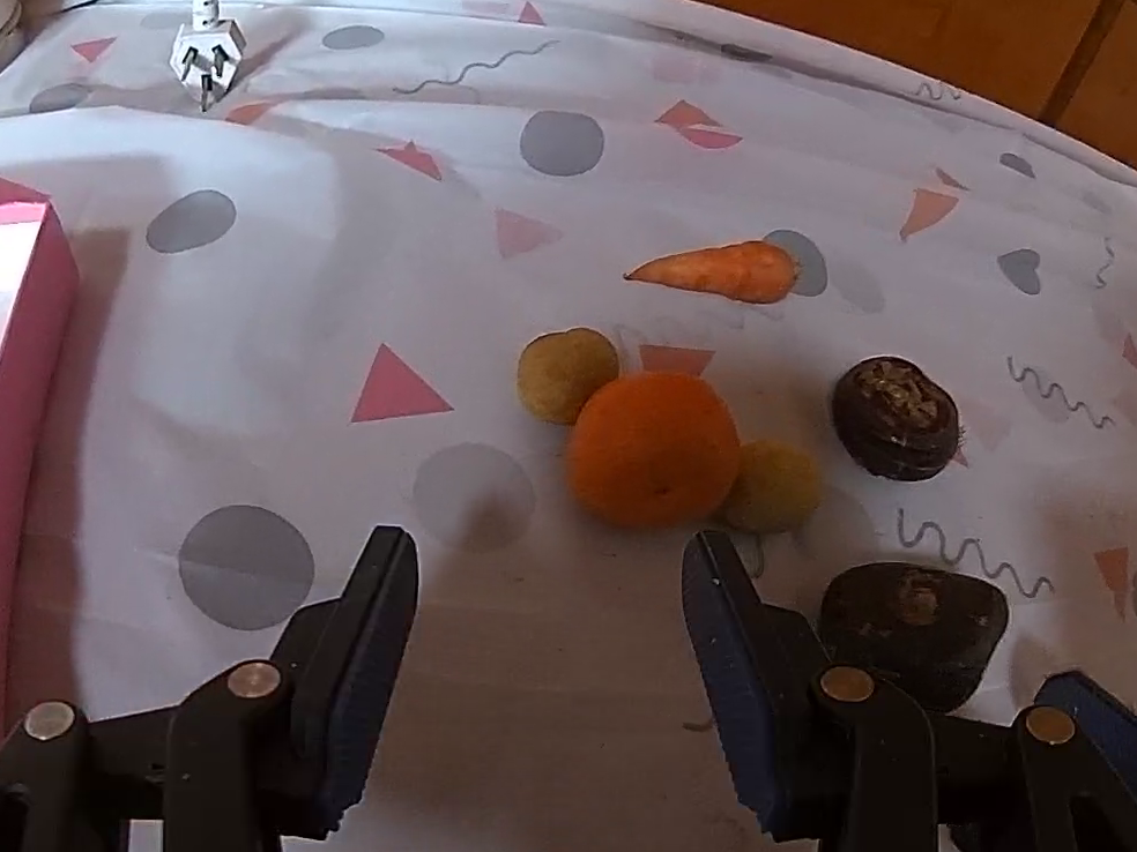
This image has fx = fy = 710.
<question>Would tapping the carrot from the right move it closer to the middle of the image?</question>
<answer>yes</answer>
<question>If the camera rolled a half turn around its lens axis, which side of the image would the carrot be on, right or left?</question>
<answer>left</answer>
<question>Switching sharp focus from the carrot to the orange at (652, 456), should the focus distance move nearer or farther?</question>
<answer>nearer</answer>
